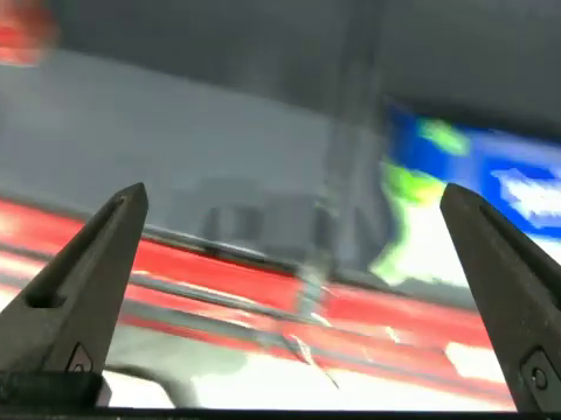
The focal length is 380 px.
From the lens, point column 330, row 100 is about 32.6 centimetres away.
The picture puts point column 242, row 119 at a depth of 31.2 centimetres.
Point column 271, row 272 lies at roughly 27.5 centimetres from the camera.
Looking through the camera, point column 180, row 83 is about 31.9 centimetres away.
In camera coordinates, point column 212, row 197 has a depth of 28.6 centimetres.
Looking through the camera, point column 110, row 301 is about 9.5 centimetres away.
